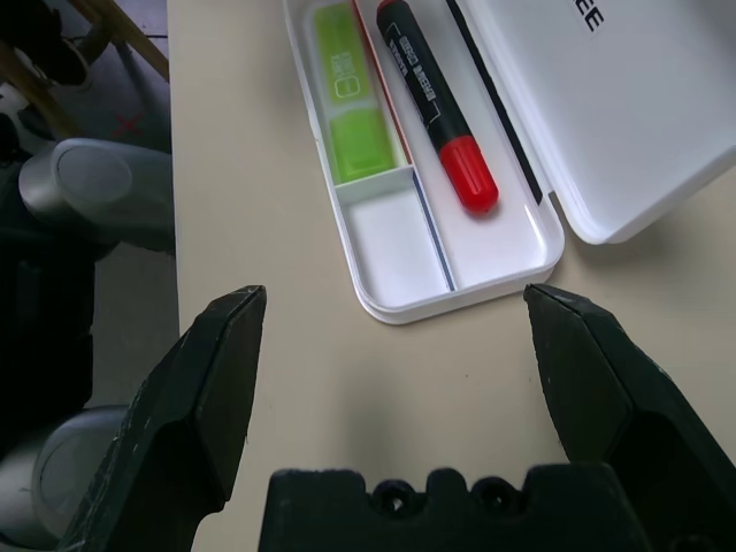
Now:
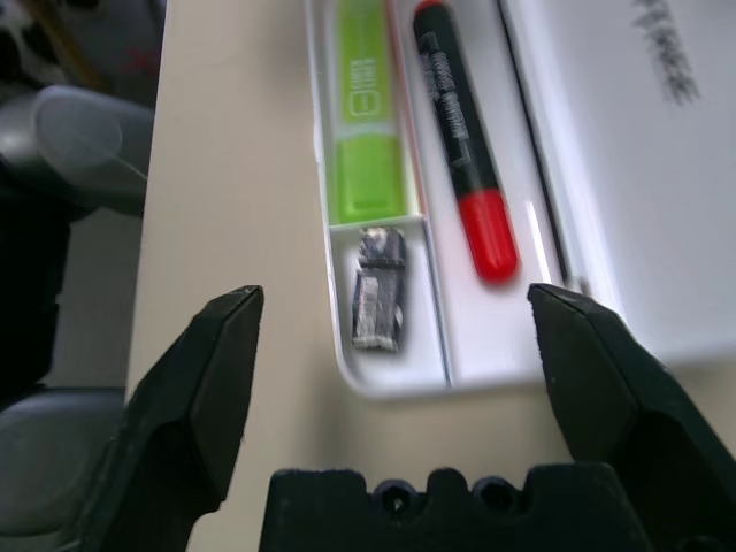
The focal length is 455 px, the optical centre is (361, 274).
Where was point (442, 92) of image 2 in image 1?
[409, 67]
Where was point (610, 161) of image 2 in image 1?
[555, 91]
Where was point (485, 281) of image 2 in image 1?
[471, 213]
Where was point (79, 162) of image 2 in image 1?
[98, 201]
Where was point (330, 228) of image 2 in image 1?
[335, 188]
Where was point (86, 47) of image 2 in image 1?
[76, 121]
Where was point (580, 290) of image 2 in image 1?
[551, 201]
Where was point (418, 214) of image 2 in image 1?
[406, 165]
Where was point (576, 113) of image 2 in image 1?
[523, 63]
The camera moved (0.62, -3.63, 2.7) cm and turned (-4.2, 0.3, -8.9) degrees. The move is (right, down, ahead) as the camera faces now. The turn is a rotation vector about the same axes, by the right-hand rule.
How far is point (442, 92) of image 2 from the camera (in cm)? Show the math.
In image 1: (409, 67)
Lens distortion: small
With the camera's turn undone = (409, 67) rotated by (4.2, -0.3, 8.9) degrees = (444, 36)
Parallax in y = 36 − 92 = -56 px
Pixels from centre = 36 − 274 = -238 px
Depth = (focal length × move down − pixels from centre × move ahead) / parallax = (455 × (-3.63) − (-238) × 2.7) / (-56) = (-1651.65 − (-642.6)) / (-56) = -1009.05 / (-56) = 18.0 cm
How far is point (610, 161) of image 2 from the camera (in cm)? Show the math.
In image 1: (555, 91)
Lens distortion: small
With the camera's turn undone = (555, 91) rotated by (4.2, -0.3, 8.9) degrees = (587, 85)
Parallax in y = 85 − 161 = -76 px
Pixels from centre = 85 − 274 = -189 px
Depth = (focal length × move down − pixels from centre × move ahead) / parallax = (455 × (-3.63) − (-189) × 2.7) / (-76) = (-1651.65 − (-510.3)) / (-76) = -1141.35 / (-76) = 15.0 cm
